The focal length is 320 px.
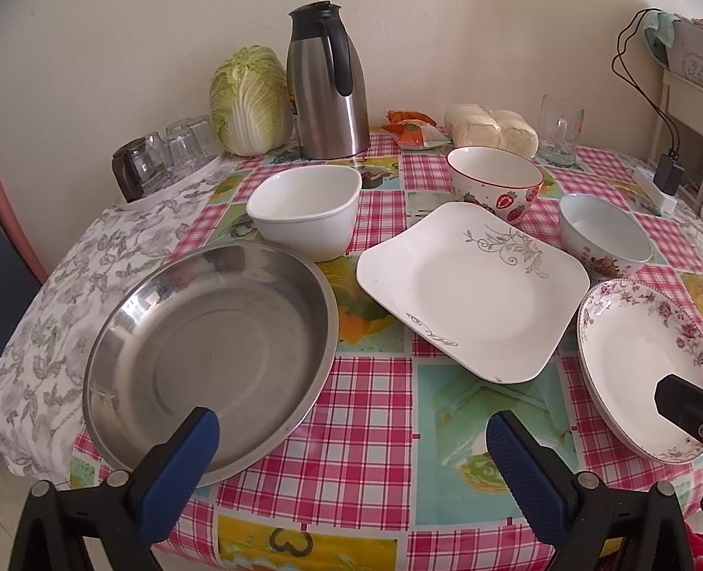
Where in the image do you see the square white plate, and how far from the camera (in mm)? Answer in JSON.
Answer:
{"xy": [473, 292], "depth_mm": 262}

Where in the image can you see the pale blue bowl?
(604, 245)

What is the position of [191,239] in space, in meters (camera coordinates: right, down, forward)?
(-0.208, -0.063, 0.382)

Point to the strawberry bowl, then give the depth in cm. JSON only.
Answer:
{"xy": [495, 190], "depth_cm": 28.7}

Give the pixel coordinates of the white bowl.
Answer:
(305, 211)

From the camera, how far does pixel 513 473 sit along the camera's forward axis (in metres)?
0.08

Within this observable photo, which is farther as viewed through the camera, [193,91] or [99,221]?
[193,91]

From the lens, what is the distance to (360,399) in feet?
0.69

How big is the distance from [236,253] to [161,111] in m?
0.62

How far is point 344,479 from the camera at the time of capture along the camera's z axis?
169 millimetres

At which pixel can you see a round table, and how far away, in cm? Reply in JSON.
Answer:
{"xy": [371, 450], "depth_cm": 18.2}

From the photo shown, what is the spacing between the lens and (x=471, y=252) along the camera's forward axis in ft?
0.98

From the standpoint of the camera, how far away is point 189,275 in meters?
0.30

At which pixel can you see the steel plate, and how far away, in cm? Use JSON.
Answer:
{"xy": [211, 361], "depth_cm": 24.5}

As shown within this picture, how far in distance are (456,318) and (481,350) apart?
0.124 ft

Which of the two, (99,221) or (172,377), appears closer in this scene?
(172,377)

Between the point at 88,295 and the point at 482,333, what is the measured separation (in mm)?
477

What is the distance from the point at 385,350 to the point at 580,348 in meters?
0.15

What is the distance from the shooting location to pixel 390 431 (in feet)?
0.62

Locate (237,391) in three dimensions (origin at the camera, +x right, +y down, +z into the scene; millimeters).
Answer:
(-86, 79, 223)

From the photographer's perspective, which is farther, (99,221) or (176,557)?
(99,221)

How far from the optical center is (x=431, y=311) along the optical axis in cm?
25.2

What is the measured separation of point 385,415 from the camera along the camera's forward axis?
19.9 centimetres
